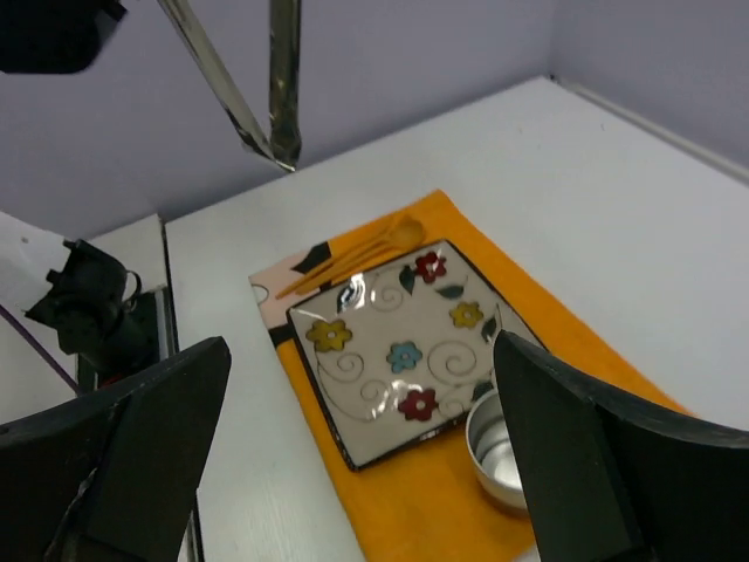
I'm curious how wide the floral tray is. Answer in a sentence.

In reality, the floral tray is 21.2 cm wide.

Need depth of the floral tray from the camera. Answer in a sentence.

In camera coordinates, the floral tray has a depth of 47.7 cm.

